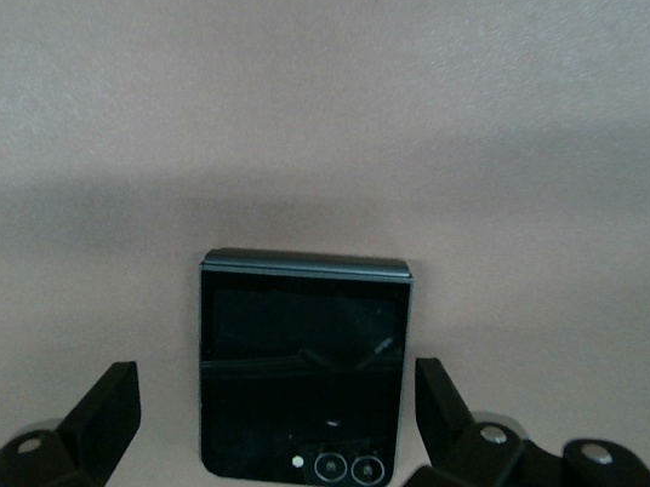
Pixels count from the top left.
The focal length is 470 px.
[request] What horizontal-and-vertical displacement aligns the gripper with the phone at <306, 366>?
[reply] Move the gripper 0.010 m right and 0.002 m up.
